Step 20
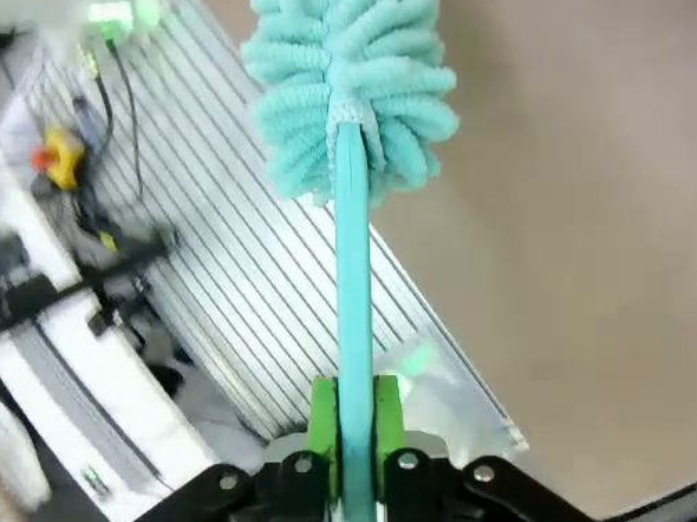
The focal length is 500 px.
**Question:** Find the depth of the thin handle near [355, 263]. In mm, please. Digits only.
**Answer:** 131

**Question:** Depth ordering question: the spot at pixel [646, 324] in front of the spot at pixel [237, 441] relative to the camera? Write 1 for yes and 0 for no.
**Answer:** 1

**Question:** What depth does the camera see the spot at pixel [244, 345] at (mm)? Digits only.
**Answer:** 798

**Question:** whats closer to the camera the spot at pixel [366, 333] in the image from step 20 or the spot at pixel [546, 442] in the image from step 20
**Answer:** spot at pixel [366, 333] in the image from step 20

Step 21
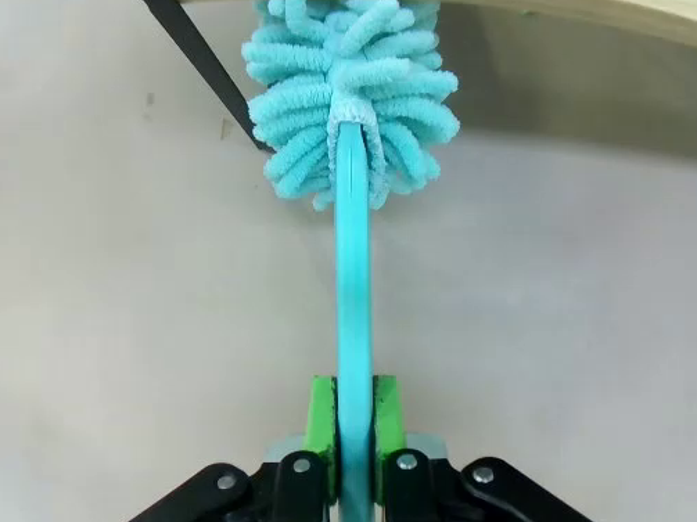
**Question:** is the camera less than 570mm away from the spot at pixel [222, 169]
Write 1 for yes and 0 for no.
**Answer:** 1

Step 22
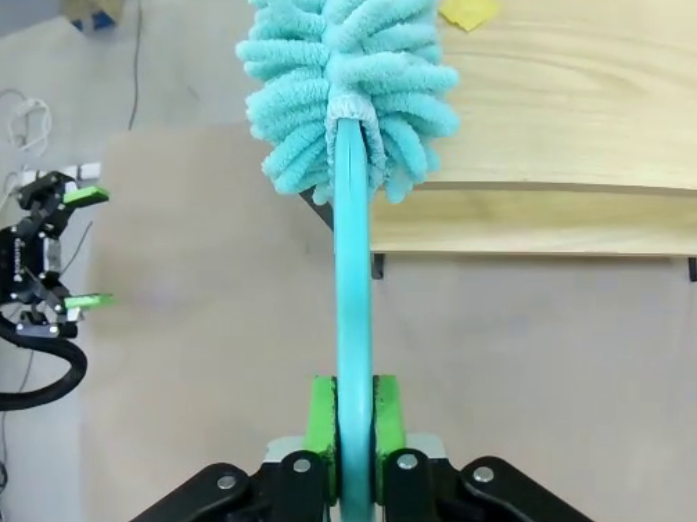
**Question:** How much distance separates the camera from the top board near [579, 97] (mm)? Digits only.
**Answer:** 226

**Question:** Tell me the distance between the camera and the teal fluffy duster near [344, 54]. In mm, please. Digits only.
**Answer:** 129

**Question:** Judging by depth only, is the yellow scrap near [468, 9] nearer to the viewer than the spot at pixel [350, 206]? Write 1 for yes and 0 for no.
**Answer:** 0

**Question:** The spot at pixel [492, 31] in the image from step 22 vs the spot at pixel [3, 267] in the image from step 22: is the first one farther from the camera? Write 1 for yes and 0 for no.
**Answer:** 0

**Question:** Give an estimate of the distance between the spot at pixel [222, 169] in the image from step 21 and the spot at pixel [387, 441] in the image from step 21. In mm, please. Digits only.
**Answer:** 219

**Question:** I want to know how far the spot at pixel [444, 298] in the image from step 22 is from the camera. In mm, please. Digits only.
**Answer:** 557

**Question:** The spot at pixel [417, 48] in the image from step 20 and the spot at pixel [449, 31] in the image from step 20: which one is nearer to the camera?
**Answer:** spot at pixel [417, 48] in the image from step 20

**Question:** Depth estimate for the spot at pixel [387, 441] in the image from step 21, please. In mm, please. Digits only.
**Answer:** 115

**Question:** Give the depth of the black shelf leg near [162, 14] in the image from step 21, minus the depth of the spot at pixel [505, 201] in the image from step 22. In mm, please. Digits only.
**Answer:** -259

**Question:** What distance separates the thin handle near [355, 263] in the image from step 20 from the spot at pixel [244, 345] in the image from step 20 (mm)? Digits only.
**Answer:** 702

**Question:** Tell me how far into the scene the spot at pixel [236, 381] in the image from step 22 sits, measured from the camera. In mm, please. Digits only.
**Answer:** 578

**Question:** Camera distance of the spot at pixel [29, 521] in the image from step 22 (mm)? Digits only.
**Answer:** 1517

